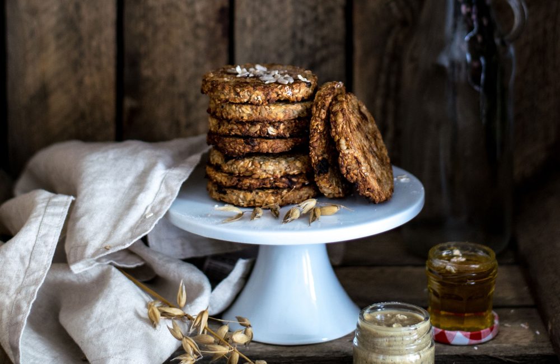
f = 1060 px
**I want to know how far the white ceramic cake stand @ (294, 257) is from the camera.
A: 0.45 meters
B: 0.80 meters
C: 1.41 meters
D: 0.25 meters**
B

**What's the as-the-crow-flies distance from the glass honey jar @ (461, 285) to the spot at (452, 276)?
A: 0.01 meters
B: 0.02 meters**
A

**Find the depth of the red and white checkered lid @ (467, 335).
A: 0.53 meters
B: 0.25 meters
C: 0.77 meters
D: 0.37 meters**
C

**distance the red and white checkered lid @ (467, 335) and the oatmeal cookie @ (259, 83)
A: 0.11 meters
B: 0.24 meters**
B

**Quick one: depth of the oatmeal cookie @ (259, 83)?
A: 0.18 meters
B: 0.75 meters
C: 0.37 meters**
B

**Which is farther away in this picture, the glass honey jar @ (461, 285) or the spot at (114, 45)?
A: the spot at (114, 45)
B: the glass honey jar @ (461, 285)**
A

